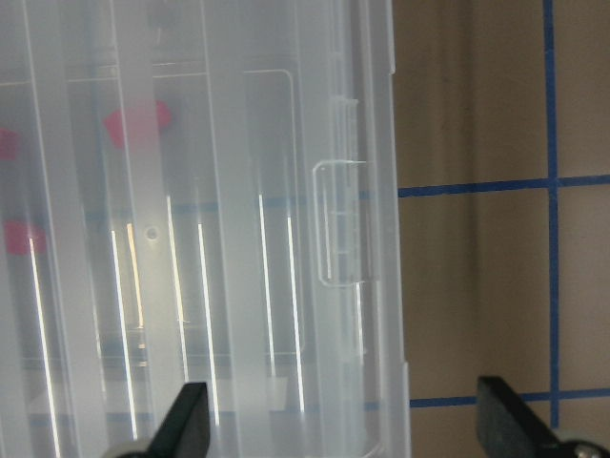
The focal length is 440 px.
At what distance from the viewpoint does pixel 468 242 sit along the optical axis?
48.1 centimetres

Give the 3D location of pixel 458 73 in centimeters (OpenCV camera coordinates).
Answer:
(15.8, -16.1, 46.2)

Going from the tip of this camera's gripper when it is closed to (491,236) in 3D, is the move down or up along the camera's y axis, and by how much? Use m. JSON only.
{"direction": "up", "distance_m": 0.050}

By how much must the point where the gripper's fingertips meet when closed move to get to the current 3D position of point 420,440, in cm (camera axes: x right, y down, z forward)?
(11.8, 18.4, 34.6)

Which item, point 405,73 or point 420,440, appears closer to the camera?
point 405,73

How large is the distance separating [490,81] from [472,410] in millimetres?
361

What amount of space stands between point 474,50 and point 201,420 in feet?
1.486

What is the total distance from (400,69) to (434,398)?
363mm

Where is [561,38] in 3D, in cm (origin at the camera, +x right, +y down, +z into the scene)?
(26.3, -19.6, 45.5)

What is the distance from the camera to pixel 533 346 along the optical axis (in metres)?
0.491

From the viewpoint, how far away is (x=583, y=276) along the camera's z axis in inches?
18.96

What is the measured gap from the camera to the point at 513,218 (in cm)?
47.7

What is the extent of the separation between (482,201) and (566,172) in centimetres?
9.3

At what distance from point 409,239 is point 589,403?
27.8 centimetres

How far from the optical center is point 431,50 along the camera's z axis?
45.9 centimetres

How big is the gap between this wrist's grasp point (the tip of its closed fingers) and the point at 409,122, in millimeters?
365

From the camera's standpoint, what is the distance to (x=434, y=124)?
468 mm

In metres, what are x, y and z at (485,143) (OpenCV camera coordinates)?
(0.189, -0.090, 0.469)

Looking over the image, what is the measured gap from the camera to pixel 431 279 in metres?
0.486

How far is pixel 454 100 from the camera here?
465 mm

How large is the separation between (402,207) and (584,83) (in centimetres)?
22.7

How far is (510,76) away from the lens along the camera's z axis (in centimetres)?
46.1

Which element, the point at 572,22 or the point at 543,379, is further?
the point at 543,379
